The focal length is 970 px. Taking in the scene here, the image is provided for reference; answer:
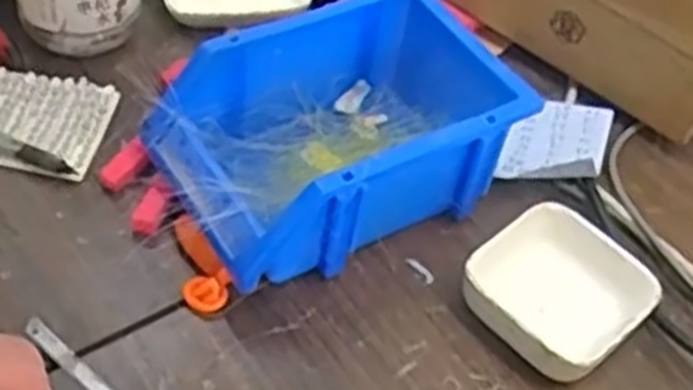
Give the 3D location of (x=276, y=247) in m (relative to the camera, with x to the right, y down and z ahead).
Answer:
(-0.034, 0.026, 0.477)

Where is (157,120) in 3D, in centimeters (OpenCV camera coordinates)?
(-10.3, -4.1, 52.7)

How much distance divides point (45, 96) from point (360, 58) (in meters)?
0.20

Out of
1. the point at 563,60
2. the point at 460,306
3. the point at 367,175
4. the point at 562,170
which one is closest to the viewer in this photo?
the point at 367,175

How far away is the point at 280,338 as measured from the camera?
0.50m

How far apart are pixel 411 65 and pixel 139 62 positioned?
175mm

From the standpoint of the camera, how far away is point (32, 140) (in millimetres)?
570

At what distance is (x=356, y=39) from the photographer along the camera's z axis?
582 mm

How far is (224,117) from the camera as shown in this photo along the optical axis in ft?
1.80

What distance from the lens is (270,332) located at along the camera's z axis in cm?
49.9

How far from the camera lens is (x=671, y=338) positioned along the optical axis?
52.8cm

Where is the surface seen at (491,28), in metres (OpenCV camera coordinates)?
(0.098, -0.113, 0.664)

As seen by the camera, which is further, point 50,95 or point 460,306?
point 50,95

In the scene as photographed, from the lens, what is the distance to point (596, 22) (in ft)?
1.99

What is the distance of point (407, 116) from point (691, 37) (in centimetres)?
16.8

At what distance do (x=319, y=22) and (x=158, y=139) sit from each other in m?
0.12

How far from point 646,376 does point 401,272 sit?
0.14m

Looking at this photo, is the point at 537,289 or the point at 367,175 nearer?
the point at 367,175

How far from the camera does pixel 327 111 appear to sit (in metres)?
0.60

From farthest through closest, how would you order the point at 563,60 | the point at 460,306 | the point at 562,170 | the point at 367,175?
the point at 563,60 > the point at 562,170 > the point at 460,306 > the point at 367,175

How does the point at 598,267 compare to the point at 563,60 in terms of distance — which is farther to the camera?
the point at 563,60

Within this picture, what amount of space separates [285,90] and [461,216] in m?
0.13

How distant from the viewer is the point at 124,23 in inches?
24.18
